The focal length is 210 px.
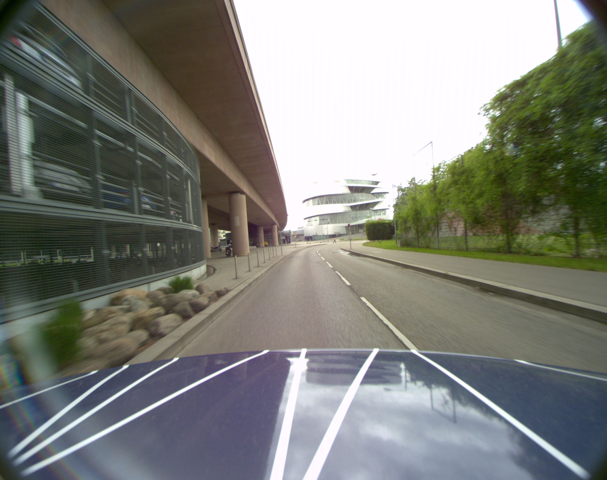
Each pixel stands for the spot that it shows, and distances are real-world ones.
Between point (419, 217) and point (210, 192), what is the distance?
2158cm

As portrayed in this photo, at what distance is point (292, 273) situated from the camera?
423 inches

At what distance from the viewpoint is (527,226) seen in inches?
382

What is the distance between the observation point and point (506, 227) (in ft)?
34.3

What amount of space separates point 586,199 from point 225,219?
6679cm

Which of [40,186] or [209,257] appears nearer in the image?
[40,186]

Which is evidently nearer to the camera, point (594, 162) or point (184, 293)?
point (184, 293)

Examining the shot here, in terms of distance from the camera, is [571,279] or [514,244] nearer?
[571,279]

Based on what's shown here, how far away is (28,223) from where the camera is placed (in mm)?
3735

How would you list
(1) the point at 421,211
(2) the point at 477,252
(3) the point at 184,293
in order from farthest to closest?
(1) the point at 421,211, (2) the point at 477,252, (3) the point at 184,293

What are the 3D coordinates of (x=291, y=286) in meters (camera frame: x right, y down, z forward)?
(-0.47, 1.60, 7.81)

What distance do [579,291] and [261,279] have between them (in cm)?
916

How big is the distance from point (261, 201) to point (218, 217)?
25.6 meters

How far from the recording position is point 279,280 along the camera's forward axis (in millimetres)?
9038

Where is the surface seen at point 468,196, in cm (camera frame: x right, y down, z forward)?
(919, -255, 1200)

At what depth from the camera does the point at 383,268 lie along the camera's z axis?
37.6 ft

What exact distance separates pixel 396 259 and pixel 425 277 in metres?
5.29

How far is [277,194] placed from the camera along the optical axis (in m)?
40.3

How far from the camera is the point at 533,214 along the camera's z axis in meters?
9.23

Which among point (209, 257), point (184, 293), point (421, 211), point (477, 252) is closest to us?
point (184, 293)

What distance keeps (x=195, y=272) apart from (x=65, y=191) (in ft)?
18.8

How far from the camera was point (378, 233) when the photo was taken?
41071mm

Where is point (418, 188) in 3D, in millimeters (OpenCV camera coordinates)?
(11403, -5398, 21359)
